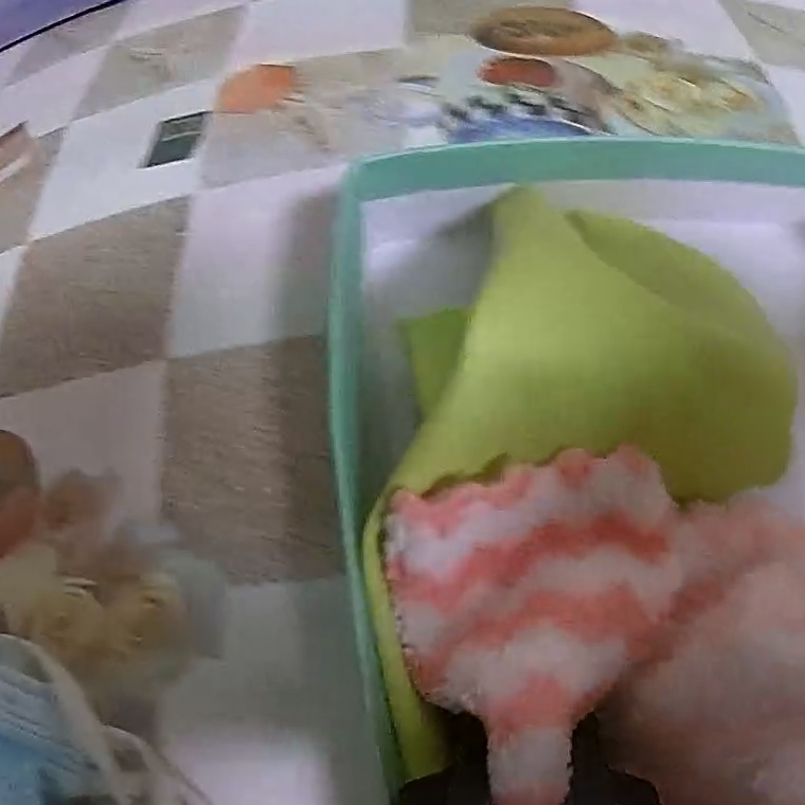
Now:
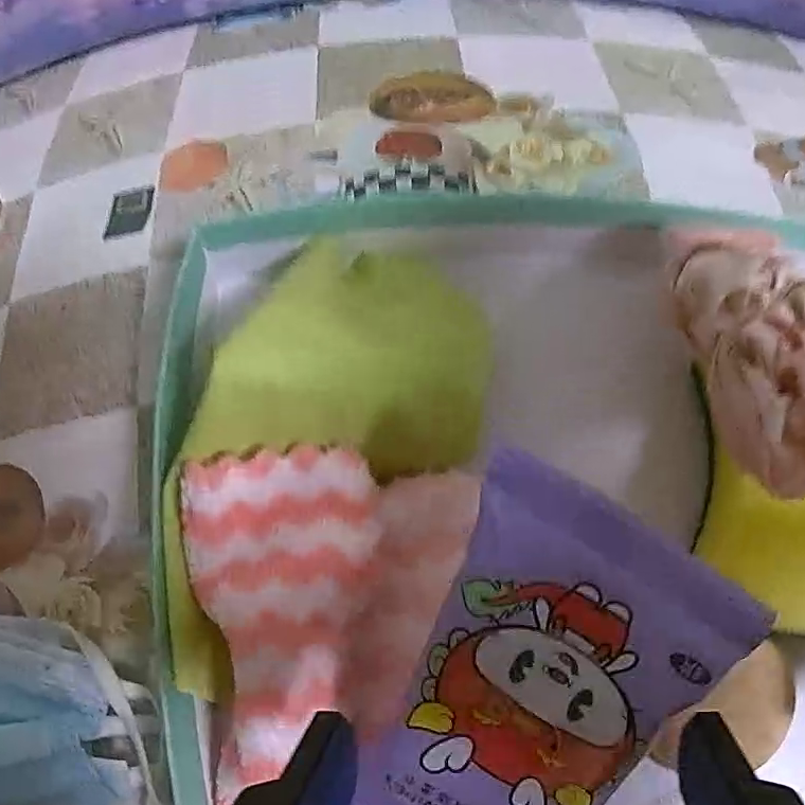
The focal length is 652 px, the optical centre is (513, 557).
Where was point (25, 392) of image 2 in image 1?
[32, 344]
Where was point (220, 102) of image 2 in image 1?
[291, 28]
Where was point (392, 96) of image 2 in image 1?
[495, 26]
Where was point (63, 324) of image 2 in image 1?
[84, 263]
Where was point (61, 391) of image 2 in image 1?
[74, 340]
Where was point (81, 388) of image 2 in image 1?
[99, 339]
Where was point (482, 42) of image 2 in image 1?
out of view
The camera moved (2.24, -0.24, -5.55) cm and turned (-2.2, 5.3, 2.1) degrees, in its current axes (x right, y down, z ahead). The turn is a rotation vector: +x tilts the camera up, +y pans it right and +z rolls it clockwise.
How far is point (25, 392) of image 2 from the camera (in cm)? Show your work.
Same point in image 1: (32, 344)
Lens distortion: too large to triangulate
Estimated depth ~ 18.5 cm
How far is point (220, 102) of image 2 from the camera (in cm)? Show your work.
Same point in image 1: (291, 28)
Lens distortion: too large to triangulate
Estimated depth ~ 21.7 cm
